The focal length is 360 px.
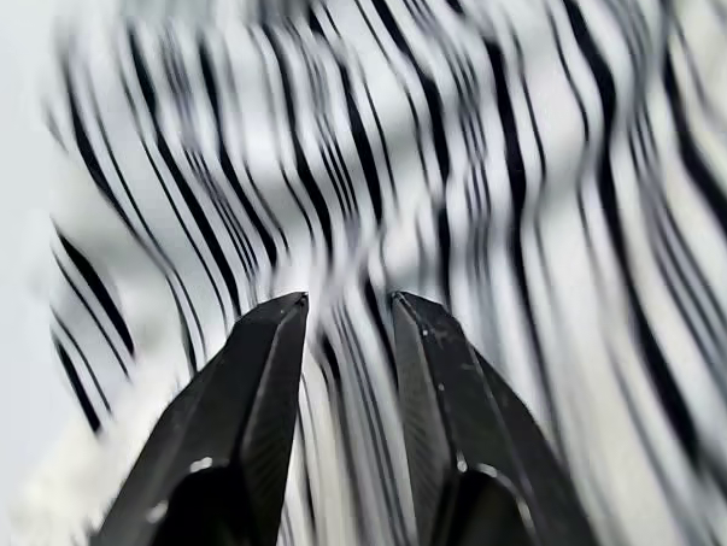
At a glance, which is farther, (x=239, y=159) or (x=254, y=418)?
(x=239, y=159)

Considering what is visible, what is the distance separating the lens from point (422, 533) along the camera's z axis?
0.064 metres

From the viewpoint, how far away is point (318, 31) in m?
0.128

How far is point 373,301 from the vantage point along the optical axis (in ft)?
0.344

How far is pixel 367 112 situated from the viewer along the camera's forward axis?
0.117 meters

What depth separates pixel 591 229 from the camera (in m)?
0.097

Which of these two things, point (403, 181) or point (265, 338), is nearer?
point (265, 338)

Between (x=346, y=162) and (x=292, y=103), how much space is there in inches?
1.17

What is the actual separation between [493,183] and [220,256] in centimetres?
9.6

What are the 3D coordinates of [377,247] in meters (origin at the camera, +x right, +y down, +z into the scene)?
(0.005, -0.008, 0.115)

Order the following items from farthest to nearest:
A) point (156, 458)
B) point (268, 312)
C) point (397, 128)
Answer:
point (397, 128), point (268, 312), point (156, 458)

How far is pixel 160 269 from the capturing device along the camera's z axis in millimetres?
138

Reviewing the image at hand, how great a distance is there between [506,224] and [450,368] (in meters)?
0.054

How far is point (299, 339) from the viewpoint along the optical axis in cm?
8.6

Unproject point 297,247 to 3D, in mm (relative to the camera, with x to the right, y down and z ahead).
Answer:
(-23, -9, 126)

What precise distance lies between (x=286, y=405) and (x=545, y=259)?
7.6cm

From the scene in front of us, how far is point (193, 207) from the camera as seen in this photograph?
0.135 metres

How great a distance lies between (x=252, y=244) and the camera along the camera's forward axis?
0.429ft

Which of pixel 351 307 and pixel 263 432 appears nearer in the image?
pixel 263 432

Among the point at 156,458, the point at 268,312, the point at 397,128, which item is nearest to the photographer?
the point at 156,458

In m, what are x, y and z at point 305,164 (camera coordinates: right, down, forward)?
(-0.019, -0.036, 0.122)

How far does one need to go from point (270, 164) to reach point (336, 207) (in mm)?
28

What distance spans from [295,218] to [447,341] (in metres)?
0.075
